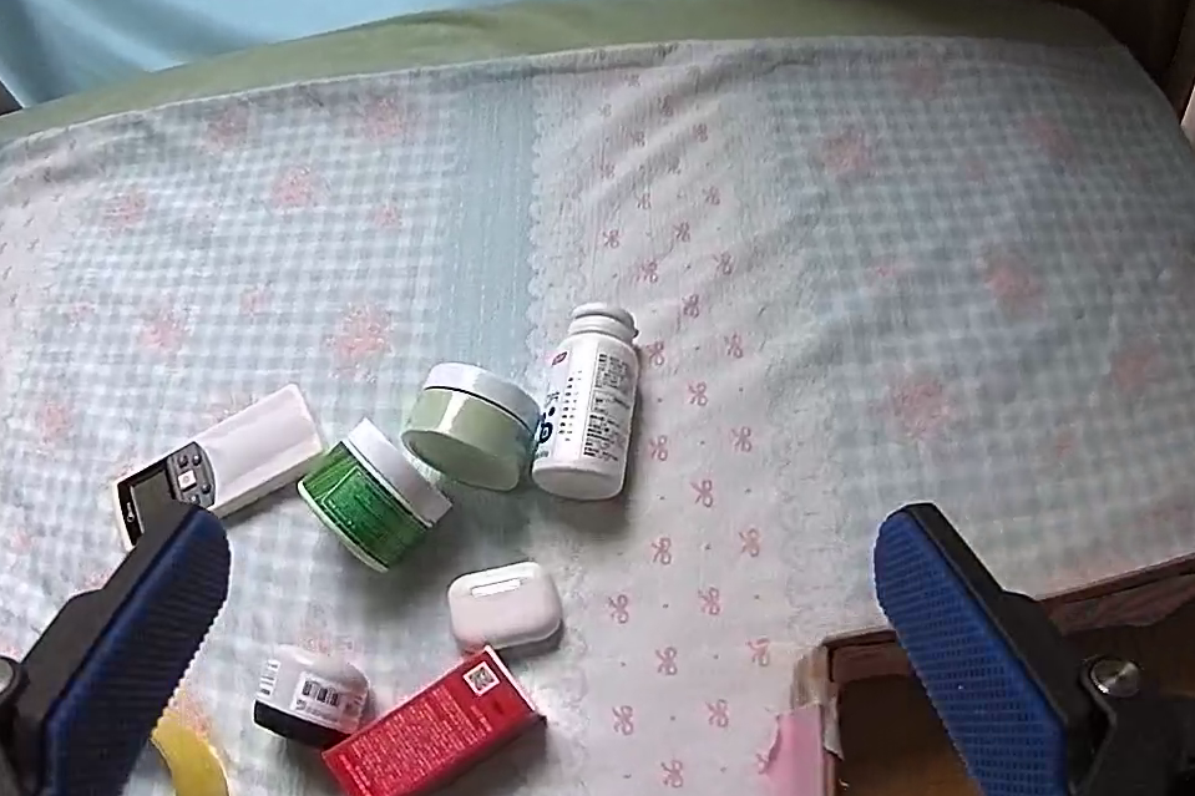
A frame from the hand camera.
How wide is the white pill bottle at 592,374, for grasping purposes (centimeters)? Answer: Around 4.8 cm across.
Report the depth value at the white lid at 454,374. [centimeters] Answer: 40.8 cm.
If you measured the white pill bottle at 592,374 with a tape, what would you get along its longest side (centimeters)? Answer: Probably 11.4 cm.
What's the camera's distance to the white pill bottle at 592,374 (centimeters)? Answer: I'd estimate 41.5 cm.
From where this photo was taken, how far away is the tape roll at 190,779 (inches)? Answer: Roughly 12.5 in from the viewpoint.
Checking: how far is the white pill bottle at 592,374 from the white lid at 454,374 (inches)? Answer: Close to 2.9 in.
